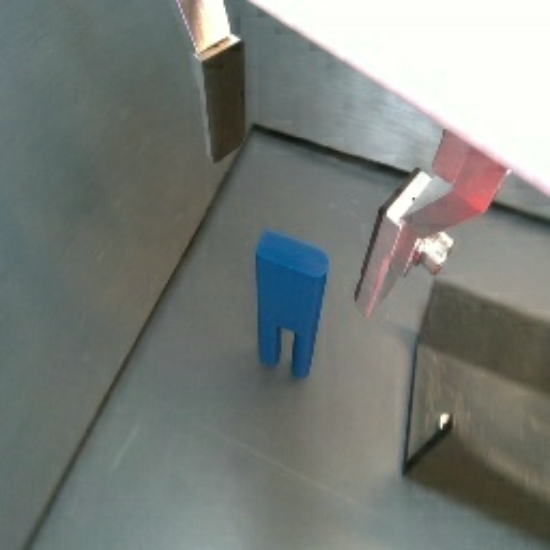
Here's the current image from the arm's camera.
Q1. Does point (x=432, y=443) appear closer to the camera than point (x=140, y=142) in this picture?
A1. yes

Q2. What's the distance from my viewpoint to point (x=179, y=203) in inches? Just the number.
A2. 11.9

Q3. Let me know the depth of point (x=488, y=475). Answer in inches. Just the number.
A3. 7.0

Q4. Between point (x=508, y=145) and point (x=104, y=353), how much farther out is the latter in inches? Just the number.
A4. 7.0

